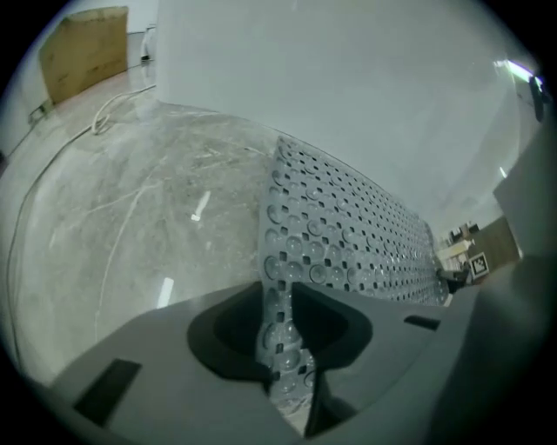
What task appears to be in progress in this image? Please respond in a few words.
Handling a bath mat
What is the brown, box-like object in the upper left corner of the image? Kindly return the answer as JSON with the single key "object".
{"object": "cardboard box"}
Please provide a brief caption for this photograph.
Gripper holding a perforated, translucent mat
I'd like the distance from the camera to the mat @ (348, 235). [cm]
15 cm
